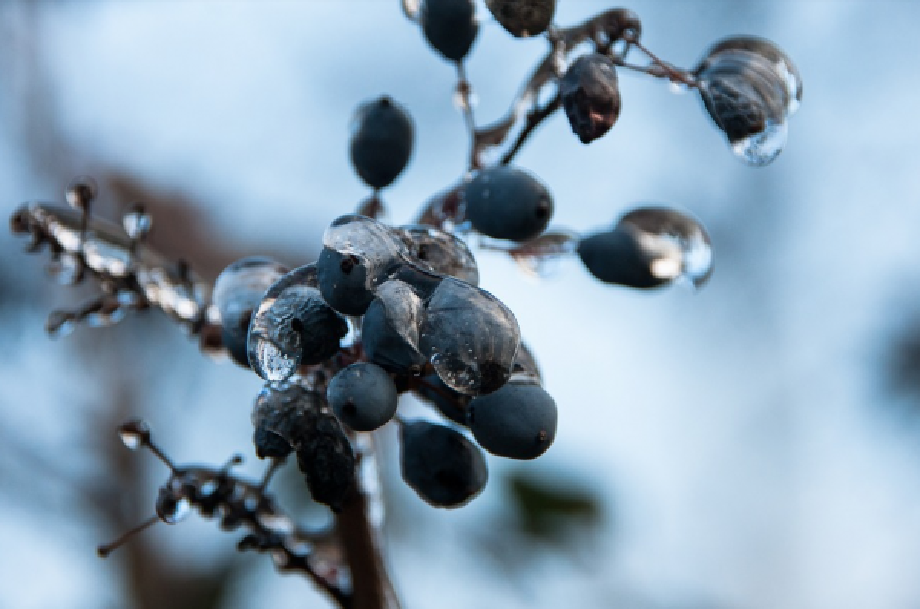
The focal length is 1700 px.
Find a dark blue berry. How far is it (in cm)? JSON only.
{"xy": [508, 204], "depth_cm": 16.1}
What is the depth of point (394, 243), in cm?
14.0
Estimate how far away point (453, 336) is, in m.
0.13
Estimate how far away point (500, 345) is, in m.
0.14
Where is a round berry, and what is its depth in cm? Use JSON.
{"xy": [381, 141], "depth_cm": 17.5}
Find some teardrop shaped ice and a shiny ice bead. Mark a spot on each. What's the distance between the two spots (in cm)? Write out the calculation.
Teardrop shaped ice: pixel (750, 95), depth ~ 15.7 cm
Shiny ice bead: pixel (650, 250), depth ~ 17.1 cm
Gap in the image plane ~ 1.6 cm
Depth gap = 17.1 - 15.7 = 1.4 cm
Distance = sqrt(gap in the image plane**2 + depth gap**2) = sqrt(1.6**2 + 1.4**2) = 2.1 cm
